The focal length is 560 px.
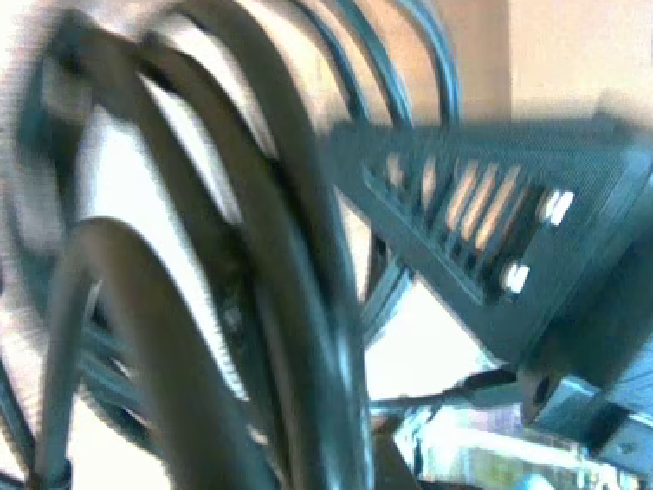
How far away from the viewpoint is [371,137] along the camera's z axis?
0.507 ft

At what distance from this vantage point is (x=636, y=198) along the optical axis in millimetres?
128

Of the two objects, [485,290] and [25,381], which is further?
[25,381]

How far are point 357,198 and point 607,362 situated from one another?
0.254 ft

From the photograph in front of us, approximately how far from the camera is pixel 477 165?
0.474 feet

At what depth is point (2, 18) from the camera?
0.275m

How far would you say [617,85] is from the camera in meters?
0.756

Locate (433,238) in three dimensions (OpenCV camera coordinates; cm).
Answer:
(3.0, -0.2, 15.5)

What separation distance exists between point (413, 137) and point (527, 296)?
0.052 metres

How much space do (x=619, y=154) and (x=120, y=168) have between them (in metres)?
0.265

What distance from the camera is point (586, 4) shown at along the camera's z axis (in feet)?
2.466

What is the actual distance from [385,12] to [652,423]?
0.494 meters

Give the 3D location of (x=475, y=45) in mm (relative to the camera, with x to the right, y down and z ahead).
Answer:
(193, -257, 722)

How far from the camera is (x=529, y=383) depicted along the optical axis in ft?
0.468

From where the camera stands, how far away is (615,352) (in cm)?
12.3

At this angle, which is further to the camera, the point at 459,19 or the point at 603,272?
the point at 459,19

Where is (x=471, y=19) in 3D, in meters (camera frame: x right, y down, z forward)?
(0.185, -0.284, 0.706)

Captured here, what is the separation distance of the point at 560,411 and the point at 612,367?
1.7cm

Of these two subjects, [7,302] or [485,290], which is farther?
[7,302]

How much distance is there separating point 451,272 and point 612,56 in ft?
2.443

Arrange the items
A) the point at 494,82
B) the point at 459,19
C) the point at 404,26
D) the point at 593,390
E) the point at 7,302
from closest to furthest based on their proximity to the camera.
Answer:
the point at 593,390 → the point at 7,302 → the point at 404,26 → the point at 459,19 → the point at 494,82

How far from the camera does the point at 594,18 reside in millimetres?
751

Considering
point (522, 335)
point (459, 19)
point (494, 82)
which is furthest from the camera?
point (494, 82)
